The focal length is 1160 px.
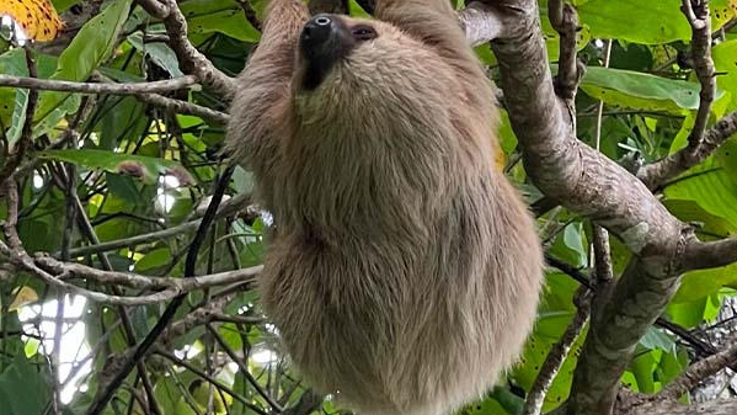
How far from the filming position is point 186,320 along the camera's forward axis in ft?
13.4

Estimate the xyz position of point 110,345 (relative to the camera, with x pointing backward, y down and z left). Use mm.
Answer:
(-5136, 612, 1147)

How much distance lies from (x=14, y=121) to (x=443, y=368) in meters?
1.34

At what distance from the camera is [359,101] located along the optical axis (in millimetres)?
2933

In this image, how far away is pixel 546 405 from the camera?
13.0 feet

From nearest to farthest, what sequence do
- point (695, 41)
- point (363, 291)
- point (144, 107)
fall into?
point (695, 41), point (363, 291), point (144, 107)

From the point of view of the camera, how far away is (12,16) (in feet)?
8.60

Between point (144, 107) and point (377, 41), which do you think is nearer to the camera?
point (377, 41)

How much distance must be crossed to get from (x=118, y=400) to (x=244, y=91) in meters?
2.21

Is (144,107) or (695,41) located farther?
(144,107)

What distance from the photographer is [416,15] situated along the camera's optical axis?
3.06m

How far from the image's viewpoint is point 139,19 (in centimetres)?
377

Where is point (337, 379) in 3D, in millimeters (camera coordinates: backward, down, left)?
(-3319, 490, 88)

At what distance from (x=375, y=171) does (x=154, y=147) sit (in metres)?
2.34

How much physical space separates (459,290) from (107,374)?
5.44ft

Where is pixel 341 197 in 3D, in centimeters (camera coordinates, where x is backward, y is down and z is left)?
(-308, -3, 7)

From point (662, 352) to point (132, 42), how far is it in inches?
88.3

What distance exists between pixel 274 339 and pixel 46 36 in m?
2.51

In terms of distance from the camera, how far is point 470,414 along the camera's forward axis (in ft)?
13.4

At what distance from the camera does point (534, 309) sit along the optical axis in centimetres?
344

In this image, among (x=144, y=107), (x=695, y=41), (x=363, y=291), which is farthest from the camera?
(x=144, y=107)

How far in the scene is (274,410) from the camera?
4120 mm
